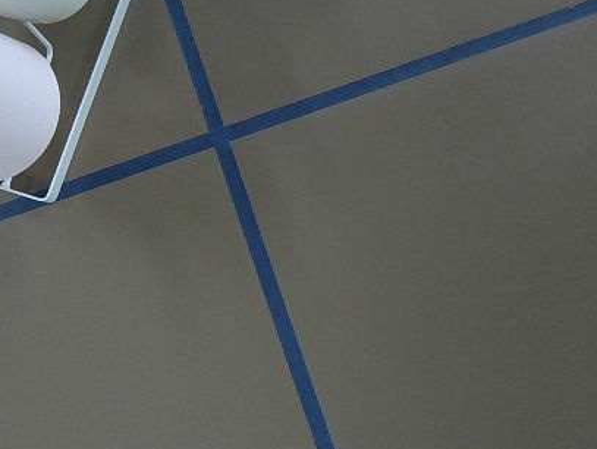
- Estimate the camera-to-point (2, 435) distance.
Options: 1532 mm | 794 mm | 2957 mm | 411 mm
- 411 mm
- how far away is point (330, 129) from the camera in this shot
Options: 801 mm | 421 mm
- 421 mm
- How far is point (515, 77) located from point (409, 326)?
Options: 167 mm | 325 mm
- 167 mm
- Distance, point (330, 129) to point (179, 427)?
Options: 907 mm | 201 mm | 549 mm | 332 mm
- 201 mm
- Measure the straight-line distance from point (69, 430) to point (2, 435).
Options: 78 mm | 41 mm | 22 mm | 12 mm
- 41 mm
